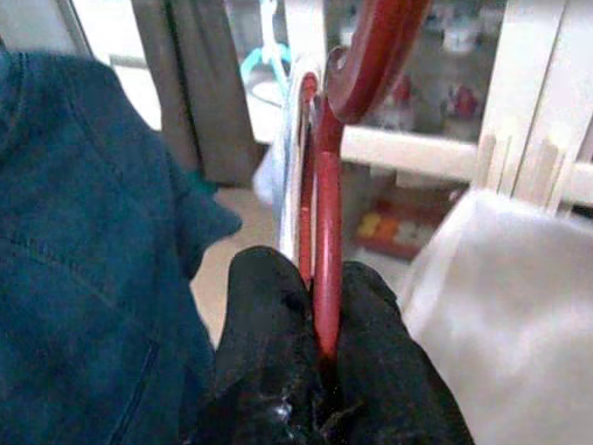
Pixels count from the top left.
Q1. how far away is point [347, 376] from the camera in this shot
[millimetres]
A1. Approx. 65 millimetres

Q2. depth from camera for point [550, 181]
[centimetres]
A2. Approx. 66.9 centimetres

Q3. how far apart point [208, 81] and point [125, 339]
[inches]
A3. Approx. 37.5 inches

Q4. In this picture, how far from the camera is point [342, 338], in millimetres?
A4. Approx. 72 millimetres

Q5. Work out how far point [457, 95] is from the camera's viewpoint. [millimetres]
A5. Approx. 712 millimetres

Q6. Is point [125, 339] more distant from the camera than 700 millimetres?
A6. No

